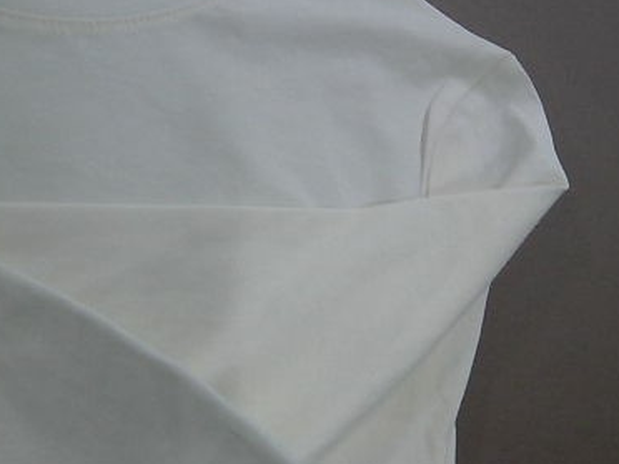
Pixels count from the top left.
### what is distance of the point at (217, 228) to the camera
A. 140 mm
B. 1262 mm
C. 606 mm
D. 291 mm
D

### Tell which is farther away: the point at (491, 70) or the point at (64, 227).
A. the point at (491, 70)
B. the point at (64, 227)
A

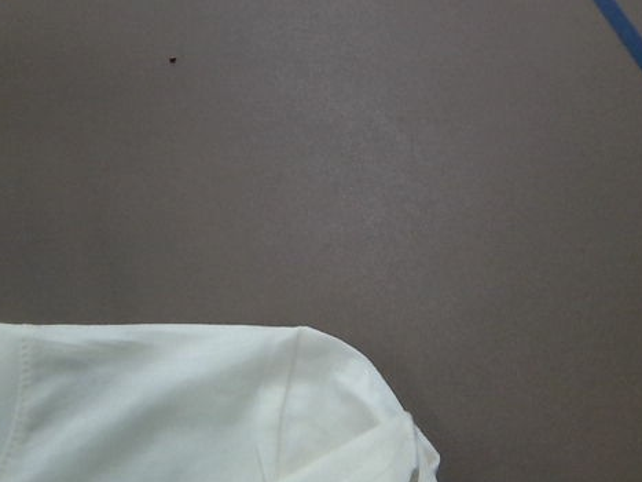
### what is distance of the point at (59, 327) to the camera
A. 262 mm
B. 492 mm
A

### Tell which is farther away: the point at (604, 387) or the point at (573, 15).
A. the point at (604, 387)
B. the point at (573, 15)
B

